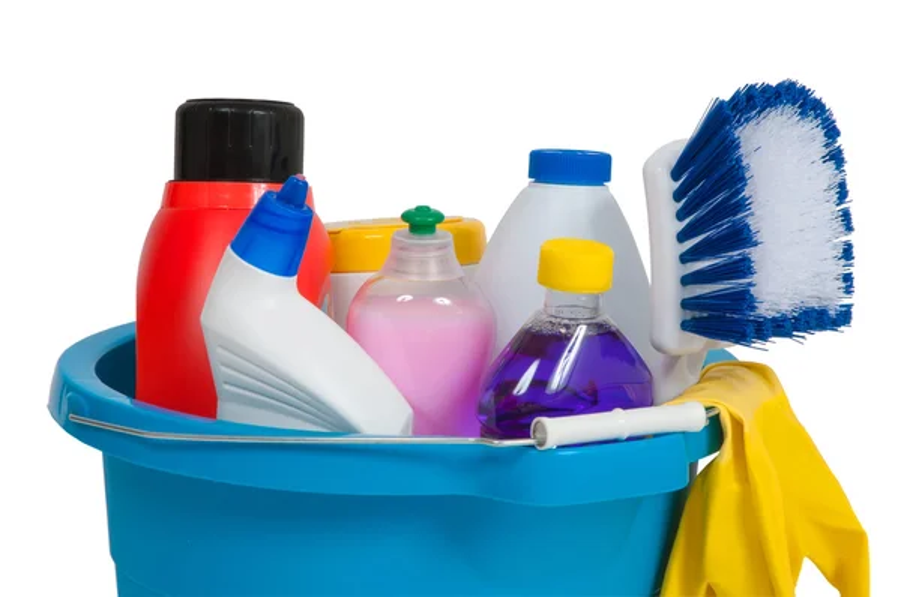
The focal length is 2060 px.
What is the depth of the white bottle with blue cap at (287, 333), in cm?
97.5
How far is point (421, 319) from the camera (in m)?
1.037
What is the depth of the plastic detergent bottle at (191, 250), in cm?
105.3
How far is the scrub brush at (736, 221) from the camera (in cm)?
100.9
